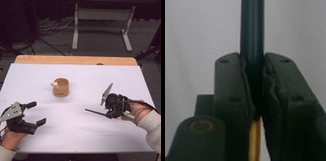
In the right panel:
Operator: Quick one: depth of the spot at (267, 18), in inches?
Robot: 7.4 in
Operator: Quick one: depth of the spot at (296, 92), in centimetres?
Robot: 7.8 cm
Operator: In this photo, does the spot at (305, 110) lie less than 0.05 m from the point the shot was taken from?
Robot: no
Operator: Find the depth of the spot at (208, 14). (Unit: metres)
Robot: 0.186 m
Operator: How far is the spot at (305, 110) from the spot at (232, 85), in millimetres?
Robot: 20 mm
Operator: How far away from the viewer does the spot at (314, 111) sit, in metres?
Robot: 0.075 m
